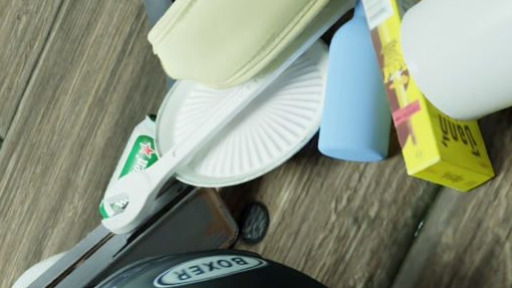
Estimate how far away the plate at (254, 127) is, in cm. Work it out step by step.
Endpoints: (155, 145), (324, 95)
Actual size ≈ 13.6 cm
Apparent size = √((324 − 155)² + (145 − 95)²) = 176 px
Focal length ≈ 920 px
Depth = focal length × actual size / apparent size = 920 × 13.6 / 176 = 71.1 cm
